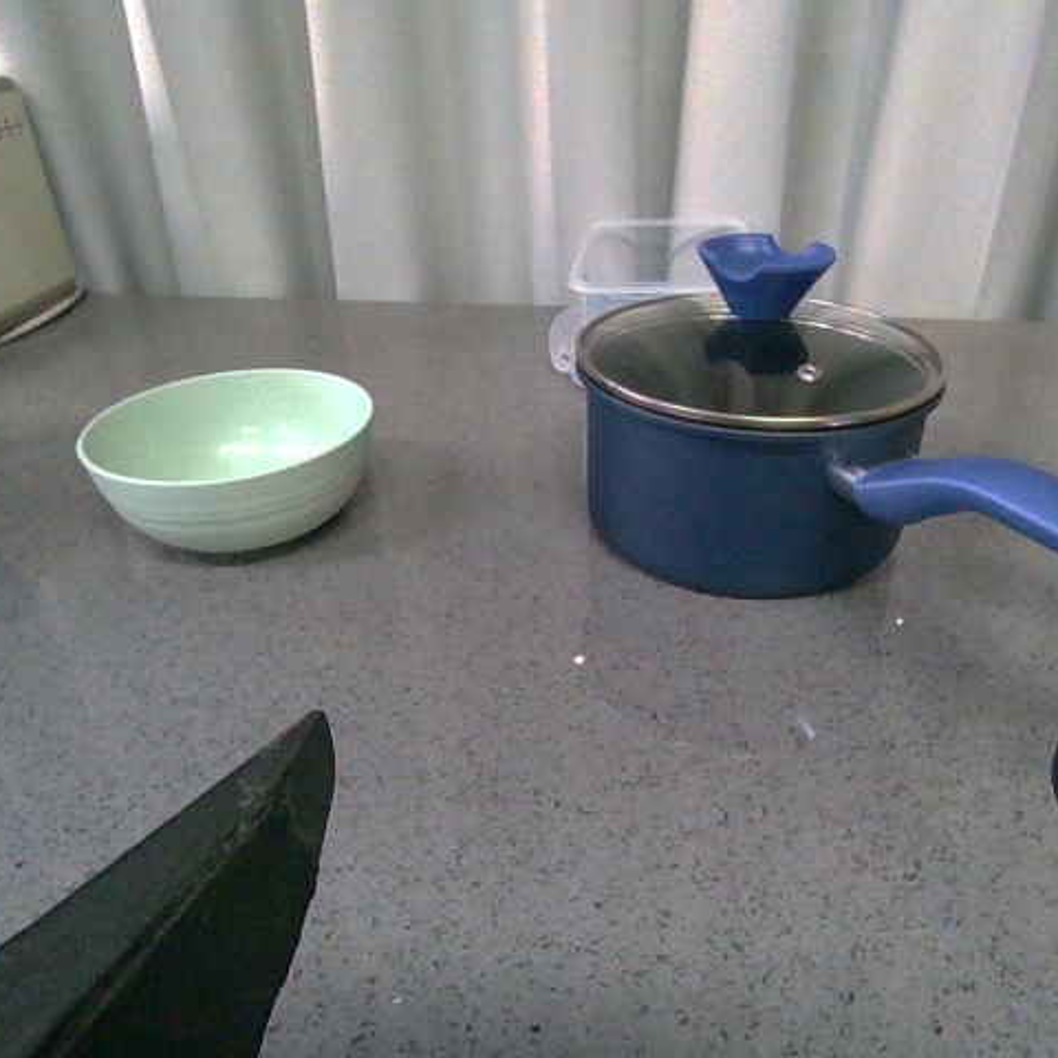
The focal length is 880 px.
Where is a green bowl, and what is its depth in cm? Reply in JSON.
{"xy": [225, 457], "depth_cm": 47.3}
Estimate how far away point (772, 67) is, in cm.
66.0
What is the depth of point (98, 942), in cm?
6.5
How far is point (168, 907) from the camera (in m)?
0.069
